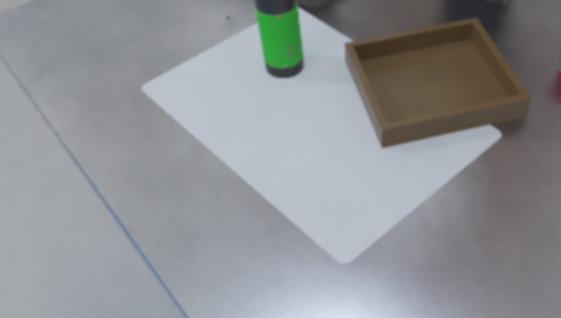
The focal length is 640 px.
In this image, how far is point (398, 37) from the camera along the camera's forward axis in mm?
725

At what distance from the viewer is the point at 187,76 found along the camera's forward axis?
0.76 m

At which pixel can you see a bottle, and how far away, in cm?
(277, 14), 67.3 cm

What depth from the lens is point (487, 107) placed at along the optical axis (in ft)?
2.07

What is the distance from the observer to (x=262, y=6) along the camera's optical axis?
0.67m

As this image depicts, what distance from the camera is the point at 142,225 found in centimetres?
61.6

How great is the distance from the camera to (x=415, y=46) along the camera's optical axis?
0.74 metres

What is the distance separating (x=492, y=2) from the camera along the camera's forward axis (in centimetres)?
79.6

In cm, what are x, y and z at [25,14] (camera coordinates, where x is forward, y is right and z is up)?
(88.1, -32.6, 18.8)

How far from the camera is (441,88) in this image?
69.3 centimetres
